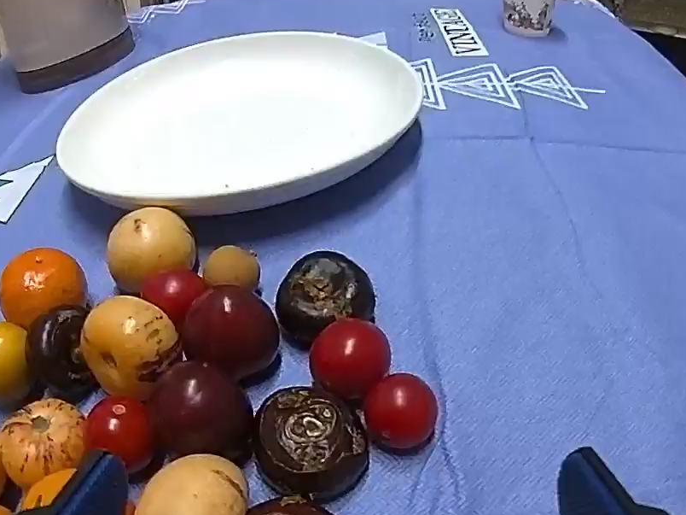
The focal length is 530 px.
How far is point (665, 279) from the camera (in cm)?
24.3
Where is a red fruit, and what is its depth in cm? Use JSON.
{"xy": [351, 356], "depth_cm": 19.6}
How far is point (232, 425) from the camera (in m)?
0.179
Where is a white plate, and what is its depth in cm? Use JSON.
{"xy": [247, 121], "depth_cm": 36.7}
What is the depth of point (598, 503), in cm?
8.7
